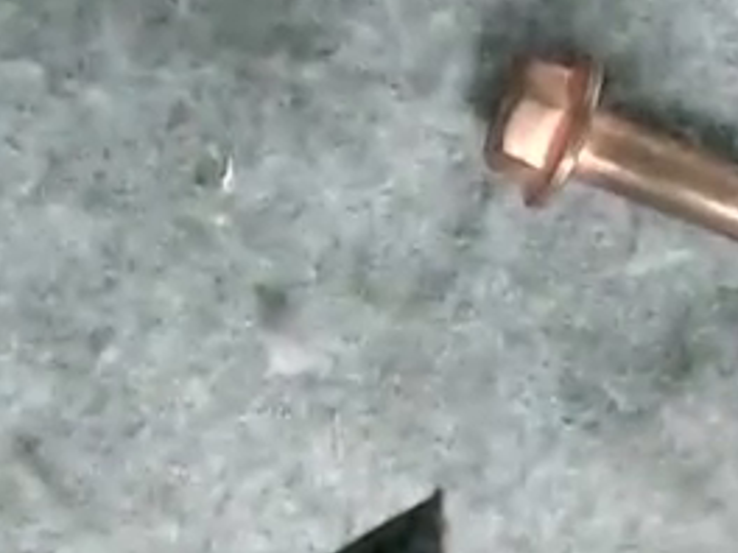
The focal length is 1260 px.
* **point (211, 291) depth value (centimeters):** 17.5
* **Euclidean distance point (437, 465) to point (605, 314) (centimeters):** 3.2
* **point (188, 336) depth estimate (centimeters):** 17.7
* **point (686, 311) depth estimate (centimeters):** 16.9
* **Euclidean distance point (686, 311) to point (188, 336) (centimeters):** 6.8
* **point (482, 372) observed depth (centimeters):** 17.4
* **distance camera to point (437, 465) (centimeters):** 17.7
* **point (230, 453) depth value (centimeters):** 17.9
